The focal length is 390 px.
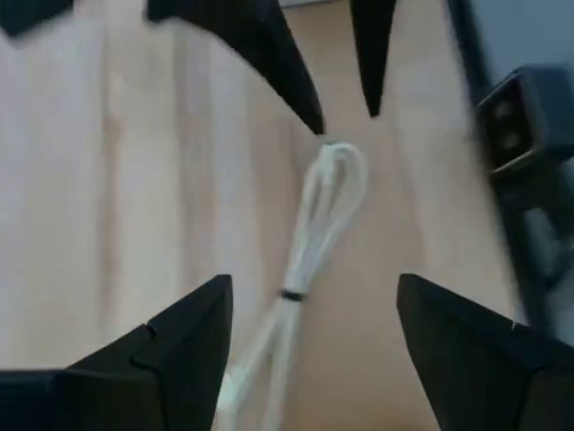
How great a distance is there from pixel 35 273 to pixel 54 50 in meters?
0.152

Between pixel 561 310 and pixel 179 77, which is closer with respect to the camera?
pixel 561 310

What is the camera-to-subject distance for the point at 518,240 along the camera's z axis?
0.742 feet

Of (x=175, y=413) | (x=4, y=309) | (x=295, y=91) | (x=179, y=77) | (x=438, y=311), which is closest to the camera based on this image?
(x=175, y=413)

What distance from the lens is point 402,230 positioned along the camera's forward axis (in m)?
0.228

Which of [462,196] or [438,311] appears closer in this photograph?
[438,311]

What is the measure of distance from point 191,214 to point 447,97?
17.8cm

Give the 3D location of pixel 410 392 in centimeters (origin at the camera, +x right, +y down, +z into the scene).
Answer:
(6.5, 9.3, 20.4)

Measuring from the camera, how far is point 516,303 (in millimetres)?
217

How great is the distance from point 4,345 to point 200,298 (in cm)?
19.1

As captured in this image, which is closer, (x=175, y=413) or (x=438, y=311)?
(x=175, y=413)

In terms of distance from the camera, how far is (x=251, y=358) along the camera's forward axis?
20.8 cm

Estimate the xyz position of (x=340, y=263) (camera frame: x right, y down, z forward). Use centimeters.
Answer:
(3.0, 2.8, 22.2)

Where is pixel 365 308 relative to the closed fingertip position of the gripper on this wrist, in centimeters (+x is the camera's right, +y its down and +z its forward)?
(3.6, 3.1, 10.6)

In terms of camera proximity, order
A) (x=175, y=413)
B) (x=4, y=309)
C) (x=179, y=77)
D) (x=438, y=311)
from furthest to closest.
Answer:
(x=179, y=77)
(x=4, y=309)
(x=438, y=311)
(x=175, y=413)

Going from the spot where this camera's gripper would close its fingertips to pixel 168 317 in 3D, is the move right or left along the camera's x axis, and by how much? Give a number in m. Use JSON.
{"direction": "left", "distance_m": 0.032}

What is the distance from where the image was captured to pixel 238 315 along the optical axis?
8.43 inches

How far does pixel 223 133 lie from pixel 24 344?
16.6 cm

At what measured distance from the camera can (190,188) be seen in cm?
23.4

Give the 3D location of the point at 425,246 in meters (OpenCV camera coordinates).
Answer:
(0.080, 0.018, 0.225)

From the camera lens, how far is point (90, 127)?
0.244 m

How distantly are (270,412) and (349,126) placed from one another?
0.172 meters

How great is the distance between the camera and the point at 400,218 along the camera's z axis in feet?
0.752

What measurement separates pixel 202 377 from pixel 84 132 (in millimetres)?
218

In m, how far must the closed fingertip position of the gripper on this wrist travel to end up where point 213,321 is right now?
0.035

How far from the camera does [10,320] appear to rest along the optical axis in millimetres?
212

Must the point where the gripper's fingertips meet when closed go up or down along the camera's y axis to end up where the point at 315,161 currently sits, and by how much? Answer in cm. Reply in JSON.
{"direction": "up", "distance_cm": 5.4}
